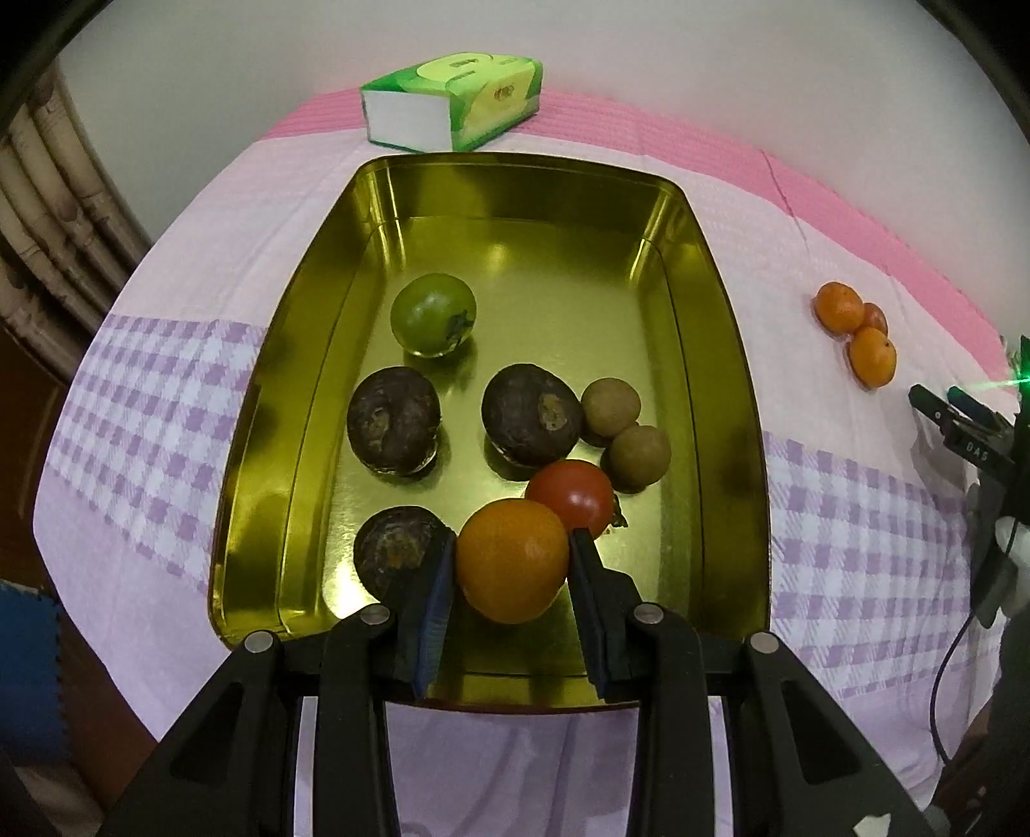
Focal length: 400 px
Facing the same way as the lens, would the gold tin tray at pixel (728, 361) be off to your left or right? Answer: Right
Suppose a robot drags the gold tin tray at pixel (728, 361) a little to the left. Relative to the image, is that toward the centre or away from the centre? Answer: Toward the centre
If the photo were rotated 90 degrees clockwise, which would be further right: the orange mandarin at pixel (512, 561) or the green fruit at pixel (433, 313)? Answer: The green fruit
